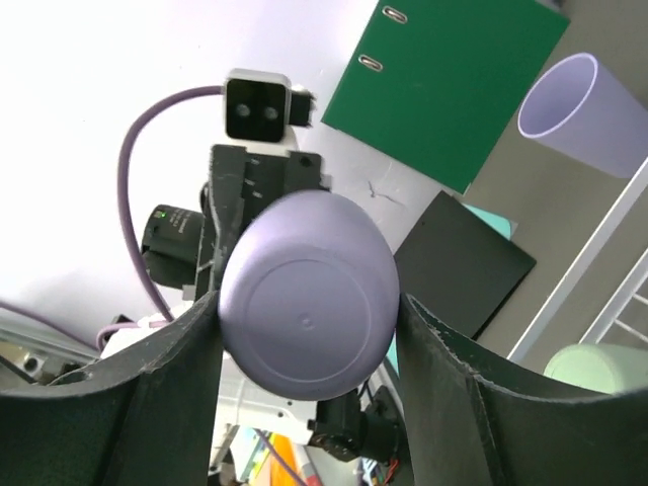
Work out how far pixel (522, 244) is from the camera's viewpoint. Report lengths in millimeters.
525 mm
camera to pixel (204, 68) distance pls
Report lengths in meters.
0.680 m
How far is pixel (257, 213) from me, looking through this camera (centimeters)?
23.9 cm
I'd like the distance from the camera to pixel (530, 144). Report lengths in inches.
23.3 in
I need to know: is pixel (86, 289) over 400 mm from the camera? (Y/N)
Y
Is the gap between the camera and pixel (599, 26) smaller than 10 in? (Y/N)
N
